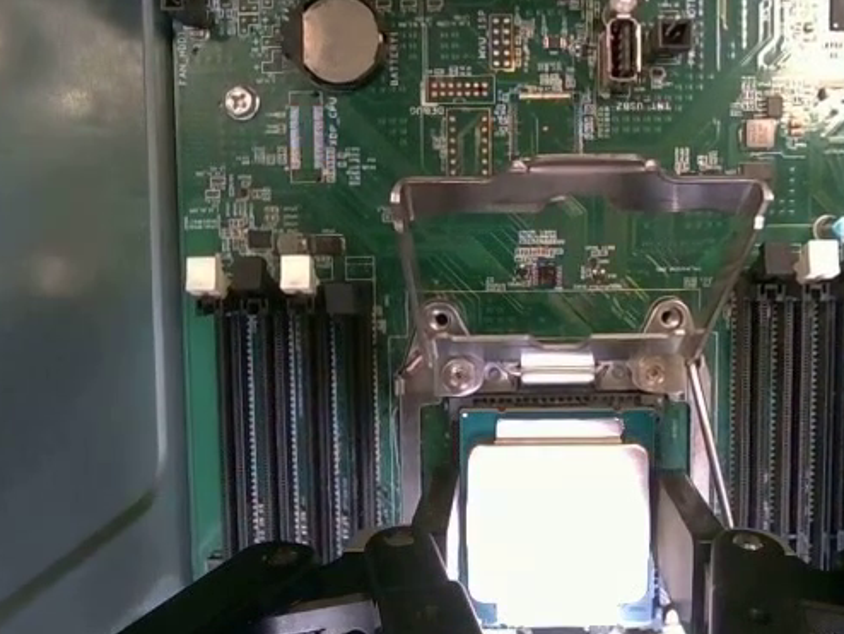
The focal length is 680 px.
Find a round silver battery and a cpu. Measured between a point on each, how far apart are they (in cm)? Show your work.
Round silver battery: at (340, 38), depth ≈ 15.5 cm
Cpu: at (559, 518), depth ≈ 15.6 cm
Difference in the image plane ≈ 12.2 cm
Depth difference = 15.6 − 15.5 = 0.1 cm
Total distance = √(difference in the image plane² + depth difference²) = √(12.2² + 0.1²) = 12.2 cm
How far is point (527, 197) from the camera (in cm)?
10.7
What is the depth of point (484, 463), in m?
0.156
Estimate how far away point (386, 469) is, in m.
0.165
